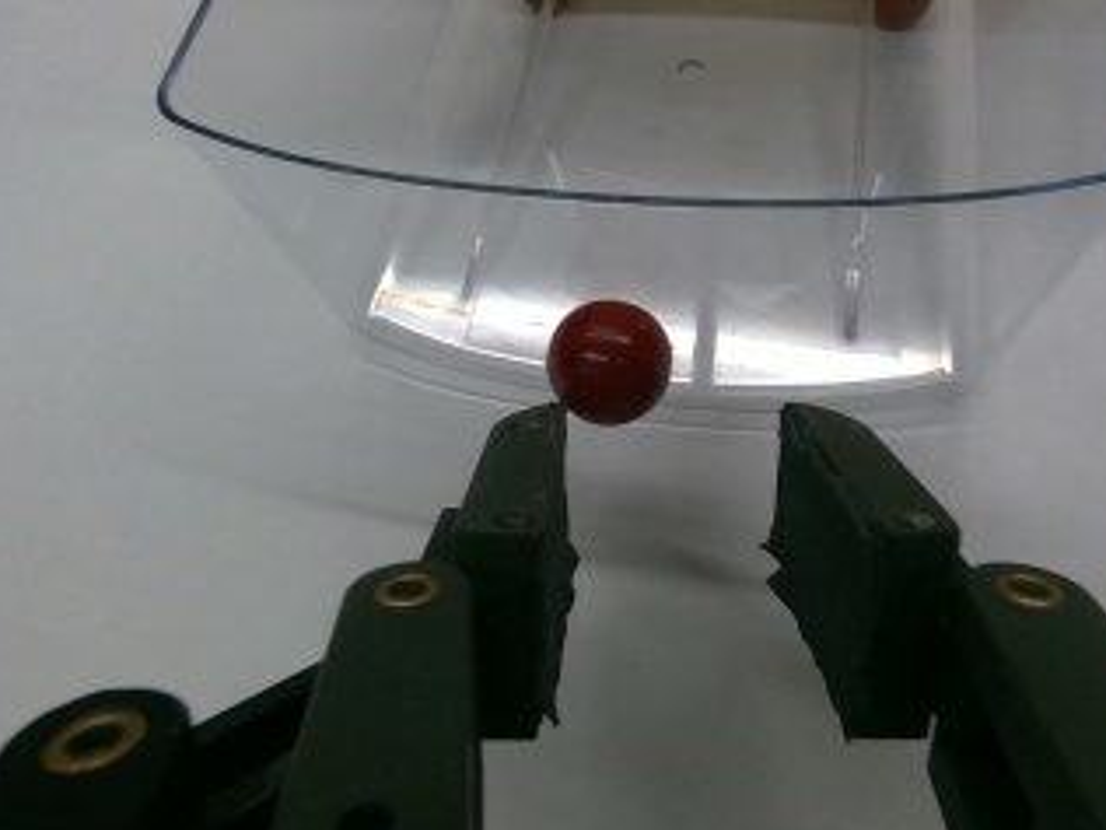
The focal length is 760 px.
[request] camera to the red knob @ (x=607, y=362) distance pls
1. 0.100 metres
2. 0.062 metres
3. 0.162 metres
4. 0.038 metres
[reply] 1.
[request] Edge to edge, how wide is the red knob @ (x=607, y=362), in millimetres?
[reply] 16 millimetres
